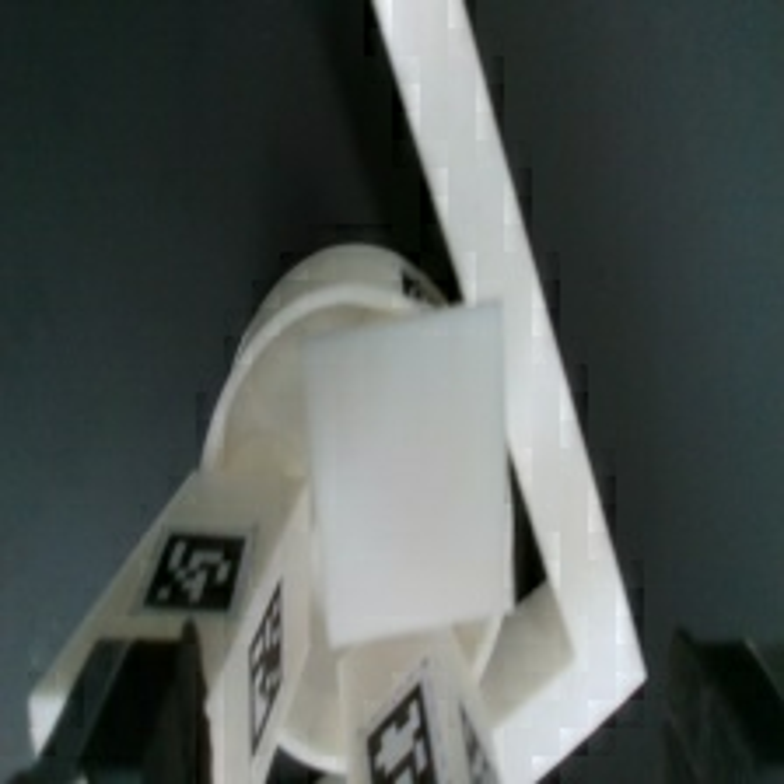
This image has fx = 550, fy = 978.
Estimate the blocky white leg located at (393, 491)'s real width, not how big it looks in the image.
3.3 centimetres

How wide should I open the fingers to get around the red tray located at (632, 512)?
I don't see any red tray in this image.

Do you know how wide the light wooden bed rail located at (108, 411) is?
I don't see the light wooden bed rail anywhere in the frame.

